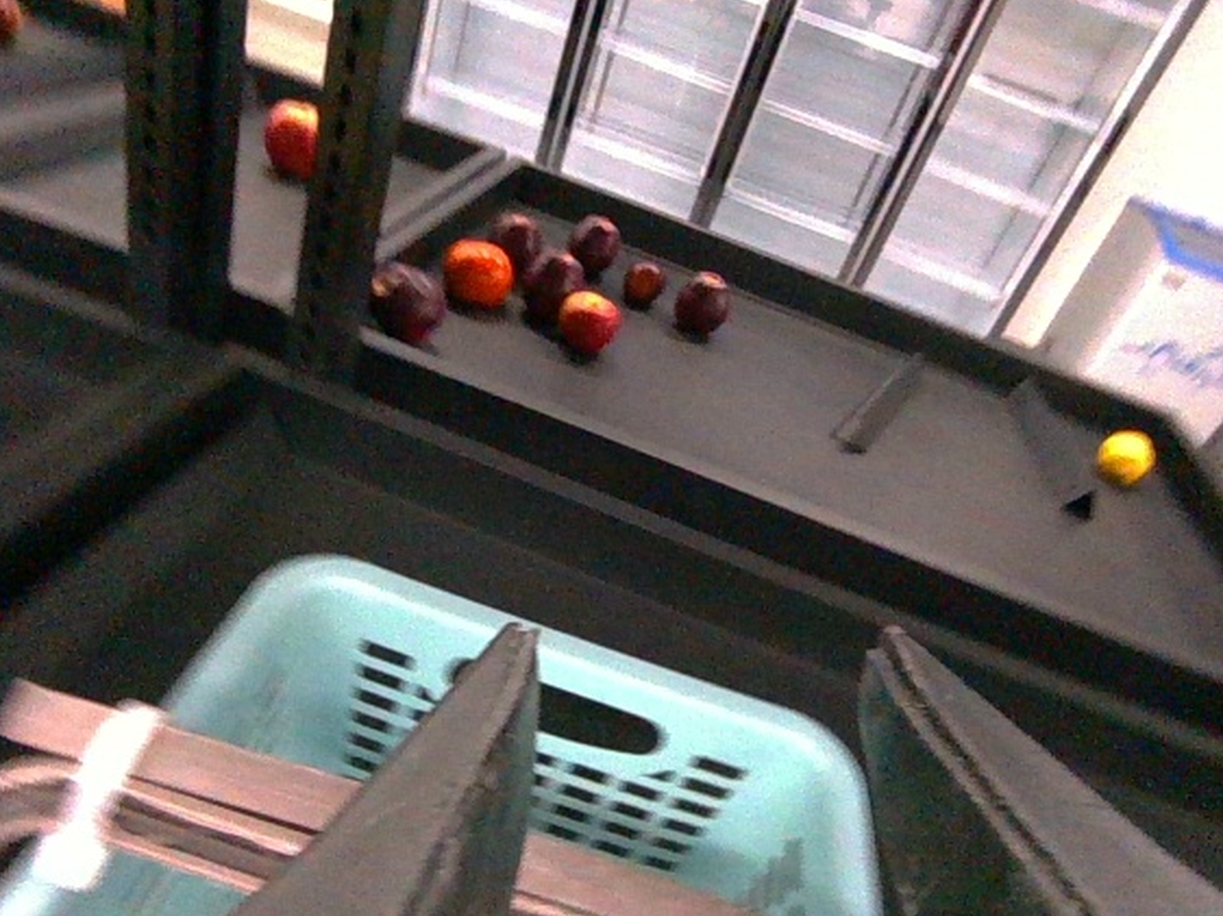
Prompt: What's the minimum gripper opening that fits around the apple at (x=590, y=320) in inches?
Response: About 3.1 inches

